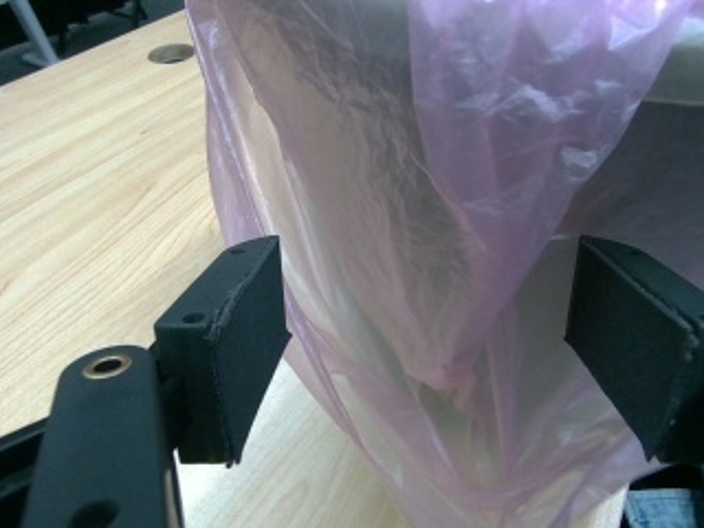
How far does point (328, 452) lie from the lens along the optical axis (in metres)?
0.225

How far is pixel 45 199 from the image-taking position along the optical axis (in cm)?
36.2

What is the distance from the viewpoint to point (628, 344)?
0.076 metres

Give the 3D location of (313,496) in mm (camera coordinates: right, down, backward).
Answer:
(-17, 103, -213)

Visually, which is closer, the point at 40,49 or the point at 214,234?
the point at 214,234

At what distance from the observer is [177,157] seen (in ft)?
1.284

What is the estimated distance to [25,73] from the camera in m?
1.849

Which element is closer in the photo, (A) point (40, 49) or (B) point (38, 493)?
(B) point (38, 493)

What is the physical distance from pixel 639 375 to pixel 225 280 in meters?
0.071

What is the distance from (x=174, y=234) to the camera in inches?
13.02

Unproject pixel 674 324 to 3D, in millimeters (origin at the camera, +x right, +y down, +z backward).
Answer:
(47, 9, -65)

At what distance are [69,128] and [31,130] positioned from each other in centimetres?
3.0

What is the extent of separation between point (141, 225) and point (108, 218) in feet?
0.086

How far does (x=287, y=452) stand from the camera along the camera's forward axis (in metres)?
0.227

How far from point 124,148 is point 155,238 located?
0.119 metres

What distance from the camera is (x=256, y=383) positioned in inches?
3.49

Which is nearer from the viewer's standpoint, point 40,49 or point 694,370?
point 694,370

